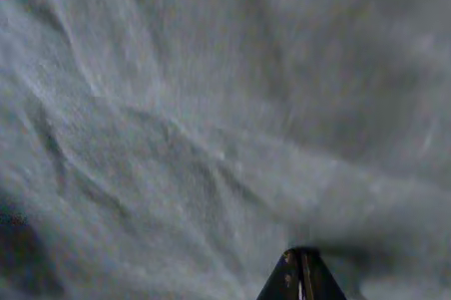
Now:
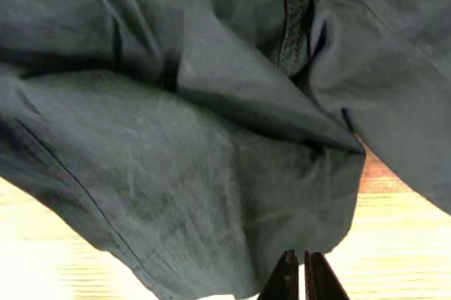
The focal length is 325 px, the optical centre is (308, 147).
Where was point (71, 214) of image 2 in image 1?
out of view
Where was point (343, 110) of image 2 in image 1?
out of view
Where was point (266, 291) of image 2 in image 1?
on the gripper
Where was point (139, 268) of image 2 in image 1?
out of view
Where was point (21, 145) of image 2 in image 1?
out of view
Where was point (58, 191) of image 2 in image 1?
out of view
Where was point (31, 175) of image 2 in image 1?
out of view
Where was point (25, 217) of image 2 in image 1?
out of view
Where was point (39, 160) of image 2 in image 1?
out of view
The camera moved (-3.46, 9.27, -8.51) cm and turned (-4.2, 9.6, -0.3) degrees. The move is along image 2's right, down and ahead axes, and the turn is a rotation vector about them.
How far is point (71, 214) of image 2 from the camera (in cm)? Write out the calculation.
Match in image 1: out of view, so can't triangulate
Estimated depth: about 25.6 cm
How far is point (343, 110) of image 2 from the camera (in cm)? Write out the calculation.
Match in image 1: out of view, so can't triangulate
Estimated depth: about 19.8 cm
